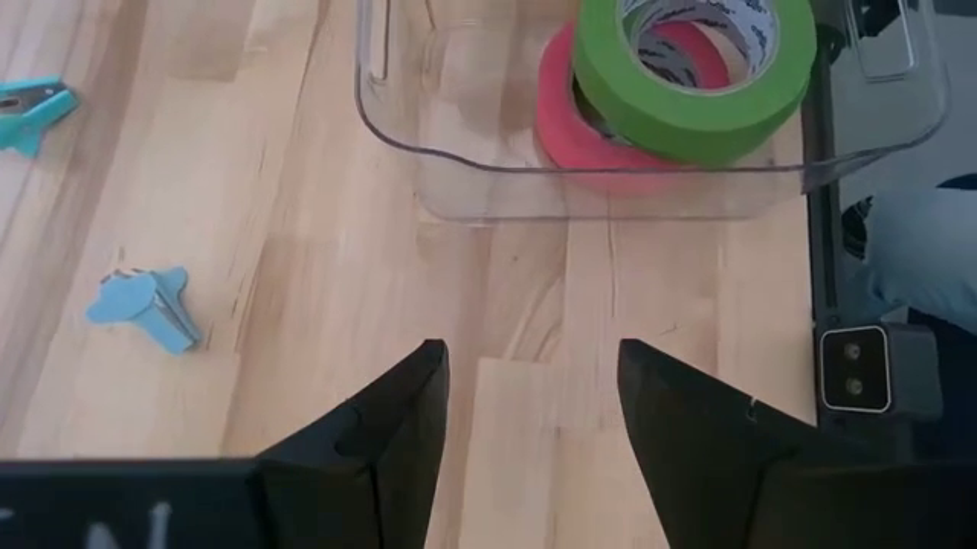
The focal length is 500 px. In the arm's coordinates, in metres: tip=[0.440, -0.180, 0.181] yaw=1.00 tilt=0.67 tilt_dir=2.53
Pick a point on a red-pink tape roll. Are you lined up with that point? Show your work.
Red-pink tape roll: at (577, 150)
Spot straight below the gripper: (503, 413)
Error right in the picture ≈ 0.045 m
Error up in the picture ≈ 0.150 m
Picture right, in the arm's axes = (cos(yaw), sin(yaw)) = (cos(1.00), sin(1.00)) = (0.540, 0.841)
Picture up, in the arm's axes = (-sin(yaw), cos(yaw)) = (-0.841, 0.540)
Move = error right × picture right + error up × picture up = 0.045 × (0.540, 0.841) + 0.150 × (-0.841, 0.540) = (-0.102, 0.119) m
New position = tip + move = (0.440, -0.180) + (-0.102, 0.119) = (0.338, -0.061) m
Length of the move = √((-0.102)² + 0.119²) = 0.157 m
Lined up (within 0.02 m)? 0.157 ≥ 0.02, so no
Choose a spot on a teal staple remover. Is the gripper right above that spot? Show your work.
Teal staple remover: at (38, 101)
Spot straight below the gripper: (503, 413)
Error right in the picture ≈ -0.295 m
Error up in the picture ≈ 0.192 m
Picture right, in the arm's axes = (cos(yaw), sin(yaw)) = (cos(1.00), sin(1.00)) = (0.540, 0.841)
Picture up, in the arm's axes = (-sin(yaw), cos(yaw)) = (-0.841, 0.540)
Move = error right × picture right + error up × picture up = -0.295 × (0.540, 0.841) + 0.192 × (-0.841, 0.540) = (-0.321, -0.144) m
New position = tip + move = (0.440, -0.180) + (-0.321, -0.144) = (0.119, -0.324) m
Length of the move = √((-0.321)² + (-0.144)²) = 0.352 m
Lined up (within 0.02 m)? 0.352 ≥ 0.02, so no
